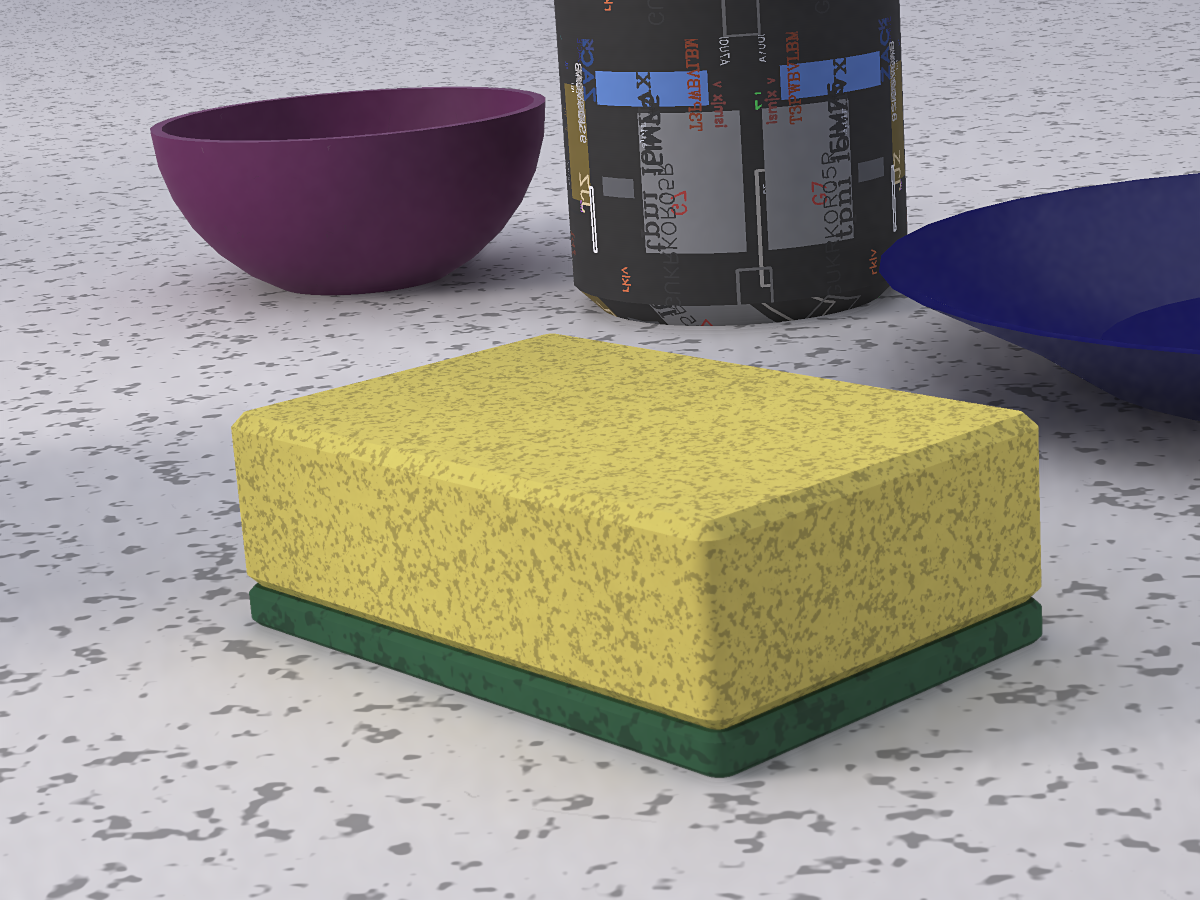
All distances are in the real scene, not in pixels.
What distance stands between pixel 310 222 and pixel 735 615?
0.319m

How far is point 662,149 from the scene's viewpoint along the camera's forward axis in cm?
54.5

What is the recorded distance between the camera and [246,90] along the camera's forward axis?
43.82 inches

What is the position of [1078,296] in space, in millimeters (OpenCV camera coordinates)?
(102, -33, 524)

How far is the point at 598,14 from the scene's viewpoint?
54.7 centimetres

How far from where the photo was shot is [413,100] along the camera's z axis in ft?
2.226

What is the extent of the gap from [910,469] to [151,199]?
0.531 meters

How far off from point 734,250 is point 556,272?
97 mm

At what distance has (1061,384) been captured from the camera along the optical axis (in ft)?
1.589

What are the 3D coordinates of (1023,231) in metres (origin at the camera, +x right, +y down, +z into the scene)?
(0.094, -0.048, 0.544)

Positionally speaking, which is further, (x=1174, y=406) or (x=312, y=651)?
(x=1174, y=406)

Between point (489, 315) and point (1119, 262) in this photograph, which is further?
point (489, 315)

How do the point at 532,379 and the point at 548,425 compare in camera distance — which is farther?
the point at 532,379

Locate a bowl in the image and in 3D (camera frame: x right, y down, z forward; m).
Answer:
(354, 184), at (-0.059, -0.064, 0.589)

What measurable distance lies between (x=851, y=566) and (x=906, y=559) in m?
0.011

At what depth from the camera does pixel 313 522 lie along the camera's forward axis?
354 mm

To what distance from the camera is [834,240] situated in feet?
1.810

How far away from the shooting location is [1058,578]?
369 mm
